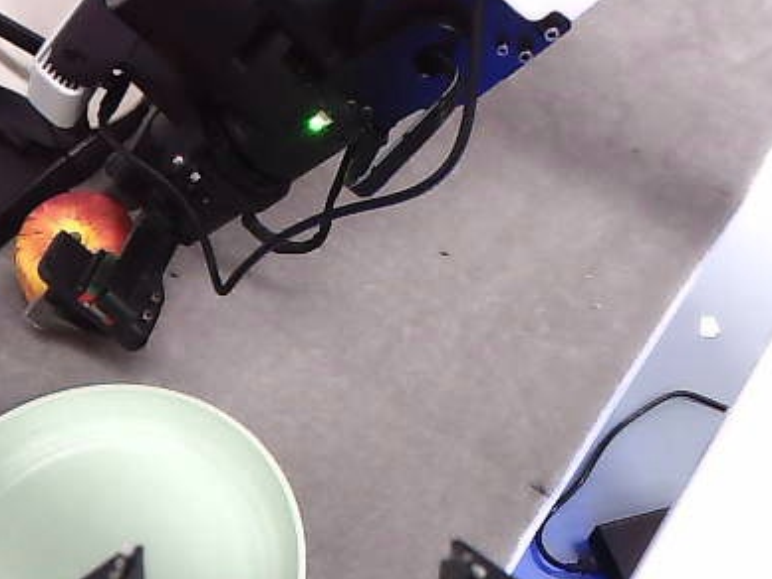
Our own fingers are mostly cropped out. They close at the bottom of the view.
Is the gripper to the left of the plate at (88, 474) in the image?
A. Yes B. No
B
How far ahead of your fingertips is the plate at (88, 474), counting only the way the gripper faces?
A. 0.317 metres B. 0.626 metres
A
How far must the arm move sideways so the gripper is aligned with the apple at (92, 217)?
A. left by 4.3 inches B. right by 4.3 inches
A
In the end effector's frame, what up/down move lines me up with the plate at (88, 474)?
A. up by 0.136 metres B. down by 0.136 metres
B
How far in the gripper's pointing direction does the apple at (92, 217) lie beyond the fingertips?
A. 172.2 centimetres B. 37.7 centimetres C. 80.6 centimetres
B
